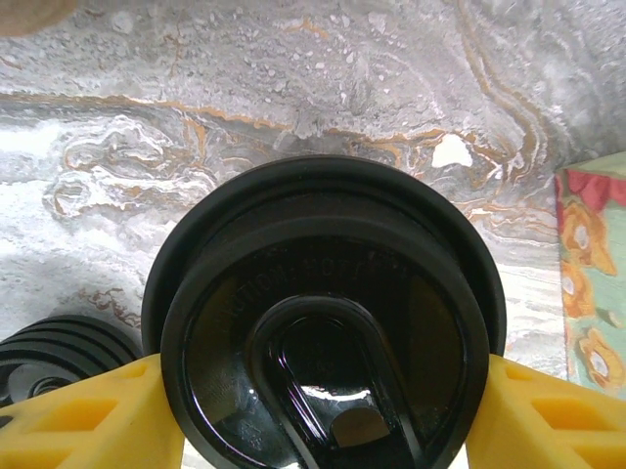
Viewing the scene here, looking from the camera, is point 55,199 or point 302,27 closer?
point 302,27

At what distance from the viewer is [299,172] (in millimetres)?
83

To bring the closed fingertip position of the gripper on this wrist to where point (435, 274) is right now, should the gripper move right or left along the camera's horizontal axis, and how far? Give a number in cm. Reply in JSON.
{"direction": "right", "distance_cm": 2.2}

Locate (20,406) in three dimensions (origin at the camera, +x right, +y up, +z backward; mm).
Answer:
(-52, -30, -67)

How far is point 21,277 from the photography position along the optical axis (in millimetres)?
226

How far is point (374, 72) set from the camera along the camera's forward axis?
194 mm

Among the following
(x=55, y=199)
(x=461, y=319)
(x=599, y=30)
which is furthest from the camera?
(x=55, y=199)

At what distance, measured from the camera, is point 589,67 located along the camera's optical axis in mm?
192

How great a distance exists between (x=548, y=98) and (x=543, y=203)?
0.056m

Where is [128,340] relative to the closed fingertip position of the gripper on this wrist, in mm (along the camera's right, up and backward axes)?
(-111, -26, -128)

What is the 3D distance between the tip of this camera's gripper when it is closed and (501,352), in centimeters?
4.5

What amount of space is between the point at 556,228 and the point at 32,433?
0.790 ft

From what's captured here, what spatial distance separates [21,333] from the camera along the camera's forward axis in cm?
20.7

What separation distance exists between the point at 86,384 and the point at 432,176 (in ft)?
0.598

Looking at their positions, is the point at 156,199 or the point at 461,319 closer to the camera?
the point at 461,319

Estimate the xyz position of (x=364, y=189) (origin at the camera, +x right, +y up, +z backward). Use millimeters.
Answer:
(10, 10, -84)

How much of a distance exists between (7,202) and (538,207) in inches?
11.74

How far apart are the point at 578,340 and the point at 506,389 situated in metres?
0.195

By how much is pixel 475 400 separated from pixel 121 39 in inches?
8.54

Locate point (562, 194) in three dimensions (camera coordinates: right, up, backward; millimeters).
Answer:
(131, 21, -203)

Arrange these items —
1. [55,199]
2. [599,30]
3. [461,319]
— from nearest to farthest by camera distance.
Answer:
[461,319] < [599,30] < [55,199]

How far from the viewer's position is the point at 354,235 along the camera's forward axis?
2.87 inches

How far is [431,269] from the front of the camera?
0.245 ft

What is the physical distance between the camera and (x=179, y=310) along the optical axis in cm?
7.7

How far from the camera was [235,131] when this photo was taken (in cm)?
20.2

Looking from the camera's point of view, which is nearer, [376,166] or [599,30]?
[376,166]

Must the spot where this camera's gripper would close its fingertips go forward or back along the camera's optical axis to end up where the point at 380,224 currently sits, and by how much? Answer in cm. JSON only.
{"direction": "back", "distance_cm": 2.0}
